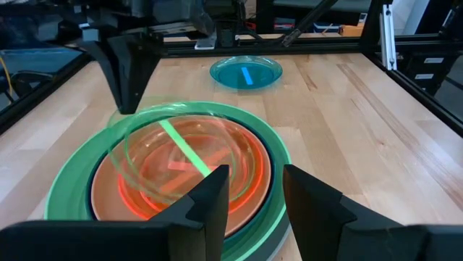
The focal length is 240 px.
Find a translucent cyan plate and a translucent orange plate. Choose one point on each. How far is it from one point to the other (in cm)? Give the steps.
Translucent cyan plate: at (244, 72), depth ≈ 51.0 cm
Translucent orange plate: at (132, 196), depth ≈ 23.2 cm
Offset in the image plane ≈ 23.1 cm
Depth offset = 51.0 − 23.2 = 27.8 cm
Total distance = √(offset in the image plane² + depth offset²) = √(23.1² + 27.8²) = 36.1 cm
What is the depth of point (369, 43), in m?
0.58
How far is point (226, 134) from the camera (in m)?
0.30
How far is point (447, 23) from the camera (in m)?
0.61
